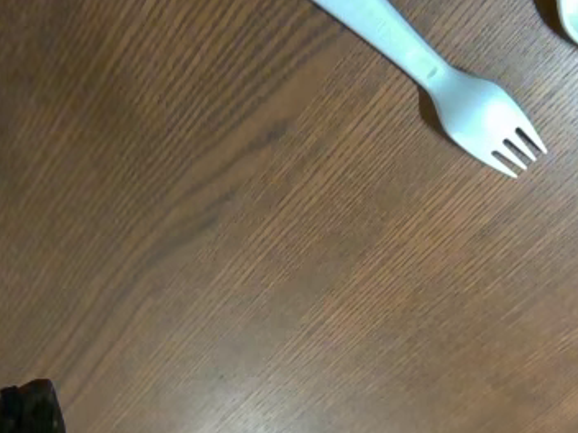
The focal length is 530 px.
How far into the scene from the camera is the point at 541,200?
0.750 feet

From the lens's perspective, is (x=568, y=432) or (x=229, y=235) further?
(x=568, y=432)

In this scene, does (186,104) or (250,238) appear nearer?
(186,104)

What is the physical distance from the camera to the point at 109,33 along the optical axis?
19.4cm

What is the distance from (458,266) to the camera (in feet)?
0.805

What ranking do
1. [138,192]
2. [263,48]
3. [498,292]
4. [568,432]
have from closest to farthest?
[263,48] < [138,192] < [498,292] < [568,432]

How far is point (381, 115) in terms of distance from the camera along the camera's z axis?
0.209 m

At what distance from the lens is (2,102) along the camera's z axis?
207mm

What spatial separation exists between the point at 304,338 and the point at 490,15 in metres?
0.167

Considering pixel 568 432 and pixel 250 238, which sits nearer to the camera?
pixel 250 238

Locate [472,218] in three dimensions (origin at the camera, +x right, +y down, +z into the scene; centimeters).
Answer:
(8.2, 0.1, 23.3)

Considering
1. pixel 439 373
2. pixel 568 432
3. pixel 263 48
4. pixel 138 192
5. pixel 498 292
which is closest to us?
pixel 263 48

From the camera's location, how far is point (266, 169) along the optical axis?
22.1 cm

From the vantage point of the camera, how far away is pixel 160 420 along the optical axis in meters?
0.293

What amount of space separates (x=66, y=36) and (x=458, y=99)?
0.477 feet

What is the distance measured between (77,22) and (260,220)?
10.3 centimetres

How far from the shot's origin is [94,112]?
0.684ft

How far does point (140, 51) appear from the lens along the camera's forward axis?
0.198 m

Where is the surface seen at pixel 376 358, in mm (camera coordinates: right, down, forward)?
(46, 73, 273)

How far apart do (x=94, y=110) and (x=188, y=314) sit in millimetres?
103

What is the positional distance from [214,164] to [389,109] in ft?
0.243

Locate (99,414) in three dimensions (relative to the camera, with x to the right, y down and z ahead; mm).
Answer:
(-101, 106, 290)

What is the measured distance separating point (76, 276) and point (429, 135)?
0.167m
